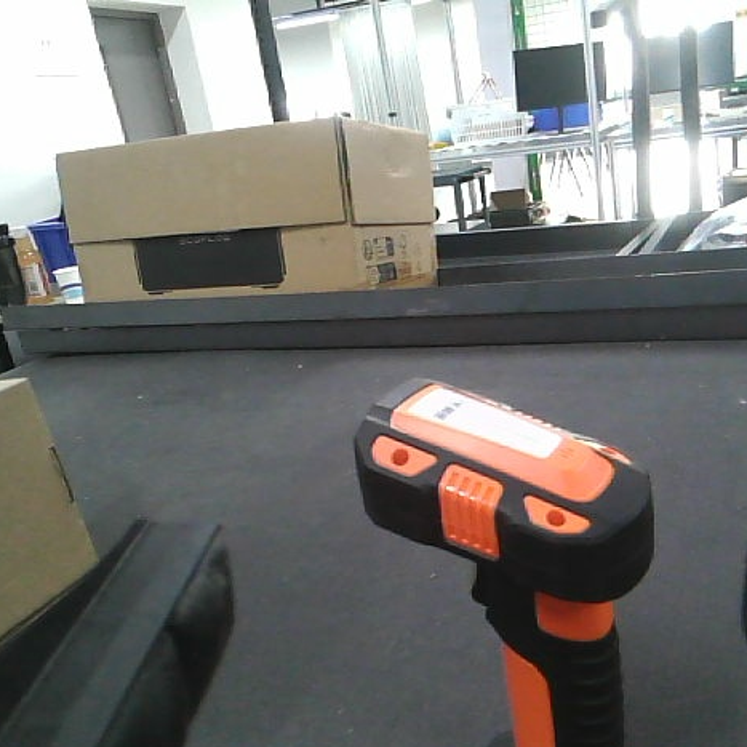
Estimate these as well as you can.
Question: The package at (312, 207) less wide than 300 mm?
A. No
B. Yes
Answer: B

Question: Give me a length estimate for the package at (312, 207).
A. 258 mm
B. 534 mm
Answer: B

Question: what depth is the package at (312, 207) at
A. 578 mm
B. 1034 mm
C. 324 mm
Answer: B

